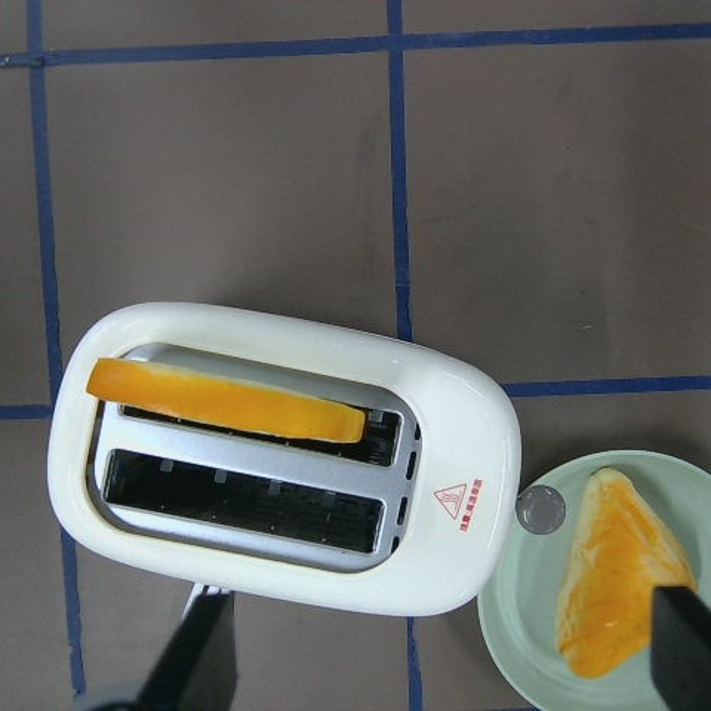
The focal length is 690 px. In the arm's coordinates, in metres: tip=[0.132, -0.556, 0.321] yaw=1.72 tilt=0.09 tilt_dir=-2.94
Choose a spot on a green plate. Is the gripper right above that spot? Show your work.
Green plate: pixel (695, 504)
Going straight down, the gripper lands at: (415, 473)
Error right in the picture ≈ 0.198 m
Error up in the picture ≈ -0.054 m
Picture right, in the arm's axes = (cos(yaw), sin(yaw)) = (cos(1.72), sin(1.72)) = (-0.149, 0.989)
Picture up, in the arm's axes = (-sin(yaw), cos(yaw)) = (-0.989, -0.149)
Move = error right · picture right + error up · picture up = 0.198 · (-0.149, 0.989) + (-0.054) · (-0.989, -0.149) = (0.024, 0.204) m
Goal = tip + move = (0.132, -0.556) + (0.024, 0.204) = (0.156, -0.352) m
Length of the move = √(0.024² + 0.204²) = 0.205 m
Lined up (within 0.02 m)? 0.205 ≥ 0.02, so no
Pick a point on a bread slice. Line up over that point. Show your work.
Bread slice: pixel (625, 554)
Going straight down, the gripper lands at: (415, 473)
Error right in the picture ≈ 0.138 m
Error up in the picture ≈ -0.077 m
Picture right, in the arm's axes = (cos(yaw), sin(yaw)) = (cos(1.72), sin(1.72)) = (-0.149, 0.989)
Picture up, in the arm's axes = (-sin(yaw), cos(yaw)) = (-0.989, -0.149)
Move = error right · picture right + error up · picture up = 0.138 · (-0.149, 0.989) + (-0.077) · (-0.989, -0.149) = (0.056, 0.148) m
Goal = tip + move = (0.132, -0.556) + (0.056, 0.148) = (0.188, -0.408) m
Length of the move = √(0.056² + 0.148²) = 0.158 m
Lined up before moving (within 0.02 m)? 0.158 ≥ 0.02, so no
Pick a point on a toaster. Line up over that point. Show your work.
Toaster: pixel (391, 522)
Going straight down, the gripper lands at: (415, 473)
Error right in the picture ≈ -0.010 m
Error up in the picture ≈ -0.023 m
Picture right, in the arm's axes = (cos(yaw), sin(yaw)) = (cos(1.72), sin(1.72)) = (-0.149, 0.989)
Picture up, in the arm's axes = (-sin(yaw), cos(yaw)) = (-0.989, -0.149)
Move = error right · picture right + error up · picture up = -0.010 · (-0.149, 0.989) + (-0.023) · (-0.989, -0.149) = (0.024, -0.006) m
Goal = tip + move = (0.132, -0.556) + (0.024, -0.006) = (0.156, -0.562) m
Length of the move = √(0.024² + (-0.006)²) = 0.025 m
Lined up before moving (within 0.02 m)? 0.025 ≥ 0.02, so no
